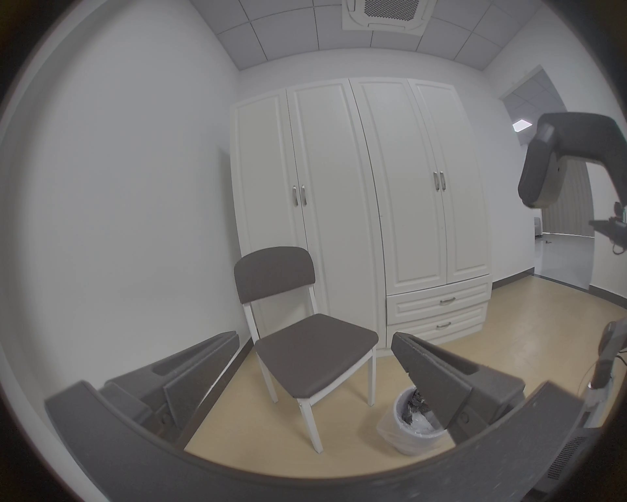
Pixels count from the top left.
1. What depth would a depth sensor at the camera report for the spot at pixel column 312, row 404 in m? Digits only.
0.396
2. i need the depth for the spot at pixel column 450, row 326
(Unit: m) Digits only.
0.866
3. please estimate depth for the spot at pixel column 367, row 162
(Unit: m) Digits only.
0.813
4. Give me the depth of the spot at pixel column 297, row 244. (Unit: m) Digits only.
0.905
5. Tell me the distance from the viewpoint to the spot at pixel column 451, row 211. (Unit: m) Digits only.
0.790
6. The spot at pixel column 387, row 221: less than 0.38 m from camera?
nope
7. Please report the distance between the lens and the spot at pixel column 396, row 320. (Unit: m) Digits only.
0.890
